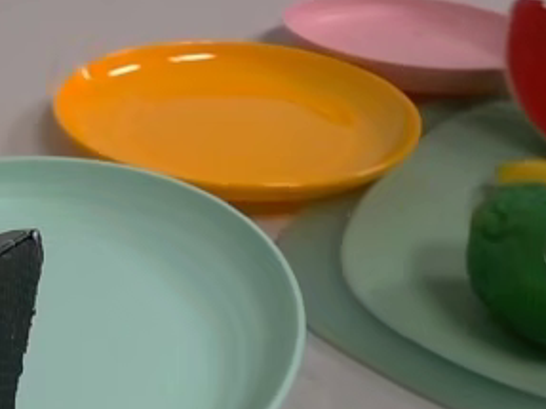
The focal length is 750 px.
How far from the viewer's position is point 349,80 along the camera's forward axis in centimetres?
45.0

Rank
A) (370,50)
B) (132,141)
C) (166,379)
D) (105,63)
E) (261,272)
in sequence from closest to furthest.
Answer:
(166,379), (261,272), (132,141), (105,63), (370,50)

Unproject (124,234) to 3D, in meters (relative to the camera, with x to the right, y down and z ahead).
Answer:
(-0.060, 0.012, 0.298)

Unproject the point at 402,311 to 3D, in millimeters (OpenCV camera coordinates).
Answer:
(47, 40, 281)

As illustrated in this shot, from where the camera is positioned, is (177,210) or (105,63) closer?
(177,210)

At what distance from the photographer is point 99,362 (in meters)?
0.241

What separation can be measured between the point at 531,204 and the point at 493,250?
21mm

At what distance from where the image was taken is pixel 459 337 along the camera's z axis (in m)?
0.271

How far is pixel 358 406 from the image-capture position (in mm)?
245

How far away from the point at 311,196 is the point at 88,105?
0.138 meters

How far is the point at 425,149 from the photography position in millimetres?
405

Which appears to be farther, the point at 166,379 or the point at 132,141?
the point at 132,141

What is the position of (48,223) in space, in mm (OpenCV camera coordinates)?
(-91, 8, 299)

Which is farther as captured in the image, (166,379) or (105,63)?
(105,63)

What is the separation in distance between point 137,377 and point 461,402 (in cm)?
10.5

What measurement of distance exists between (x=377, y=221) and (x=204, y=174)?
0.277ft

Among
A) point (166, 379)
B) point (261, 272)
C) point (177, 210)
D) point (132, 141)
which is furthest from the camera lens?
point (132, 141)

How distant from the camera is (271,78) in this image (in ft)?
1.516

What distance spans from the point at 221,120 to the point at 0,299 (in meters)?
0.331

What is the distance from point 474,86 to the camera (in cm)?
46.6

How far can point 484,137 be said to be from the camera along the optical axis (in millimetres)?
425

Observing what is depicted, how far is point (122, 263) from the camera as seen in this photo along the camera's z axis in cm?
28.5

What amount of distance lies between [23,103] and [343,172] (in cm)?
18.3
